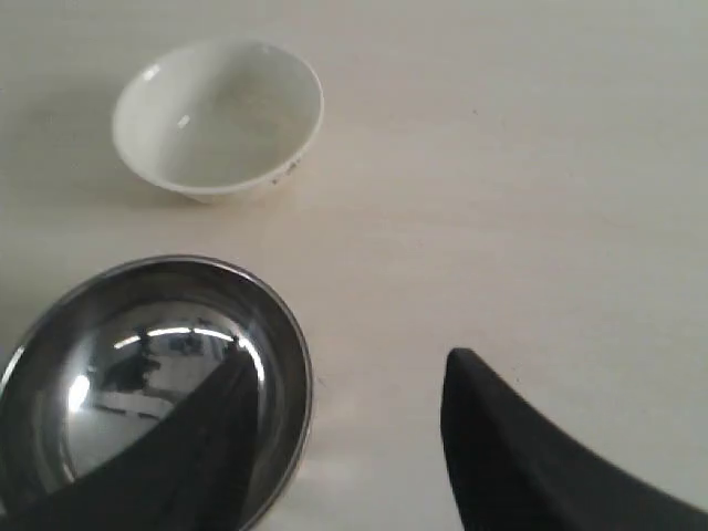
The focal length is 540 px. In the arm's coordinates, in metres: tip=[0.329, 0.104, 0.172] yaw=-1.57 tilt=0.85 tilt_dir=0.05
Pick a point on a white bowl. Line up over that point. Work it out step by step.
White bowl: at (219, 118)
Going straight down, the gripper lands at: (363, 473)
Offset right in the image ≈ -0.105 m
Offset up in the image ≈ 0.241 m
Image right, in the arm's axes = (cos(yaw), sin(yaw)) = (cos(-1.57), sin(-1.57)) = (0.001, -1.000)
Image up, in the arm's axes = (-sin(yaw), cos(yaw)) = (1.000, 0.001)
Move = offset right * image right + offset up * image up = -0.105 * (0.001, -1.000) + 0.241 * (1.000, 0.001) = (0.241, 0.105) m
New position = tip + move = (0.329, 0.104) + (0.241, 0.105) = (0.570, 0.209) m
Distance to move = sqrt(0.241^2 + 0.105^2) = 0.263 m
Lined up before the move (within 0.02 m)? 0.263 >= 0.02, so no
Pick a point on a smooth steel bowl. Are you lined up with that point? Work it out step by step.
Smooth steel bowl: at (134, 340)
Going straight down, the gripper lands at: (363, 473)
Offset right in the image ≈ -0.109 m
Offset up in the image ≈ 0.054 m
Image right, in the arm's axes = (cos(yaw), sin(yaw)) = (cos(-1.57), sin(-1.57)) = (0.001, -1.000)
Image up, in the arm's axes = (-sin(yaw), cos(yaw)) = (1.000, 0.001)
Move = offset right * image right + offset up * image up = -0.109 * (0.001, -1.000) + 0.054 * (1.000, 0.001) = (0.054, 0.109) m
New position = tip + move = (0.329, 0.104) + (0.054, 0.109) = (0.383, 0.213) m
Distance to move = sqrt(0.054^2 + 0.109^2) = 0.122 m
Lined up (within 0.02 m)? 0.122 >= 0.02, so no
